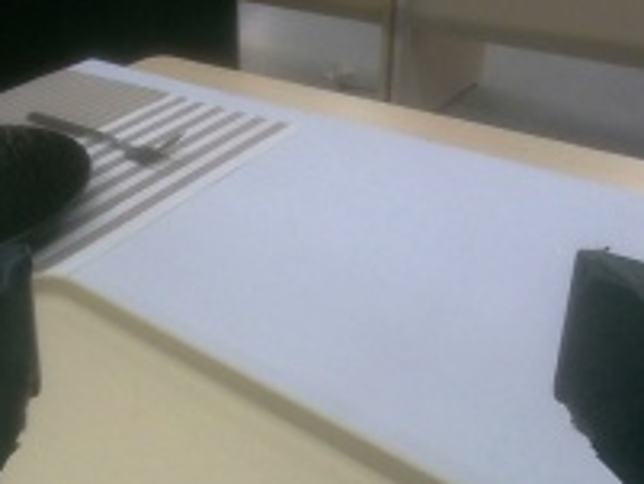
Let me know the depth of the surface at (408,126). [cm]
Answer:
Approximately 60.9 centimeters.
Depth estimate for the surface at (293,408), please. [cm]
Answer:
Approximately 31.0 centimeters.
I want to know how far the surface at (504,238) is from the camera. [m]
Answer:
Approximately 0.449 meters.
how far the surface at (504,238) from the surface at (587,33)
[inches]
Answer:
Approximately 29.3 inches.
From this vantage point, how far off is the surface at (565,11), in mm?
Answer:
Approximately 1069 millimeters.
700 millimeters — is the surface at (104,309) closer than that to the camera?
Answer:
Yes.
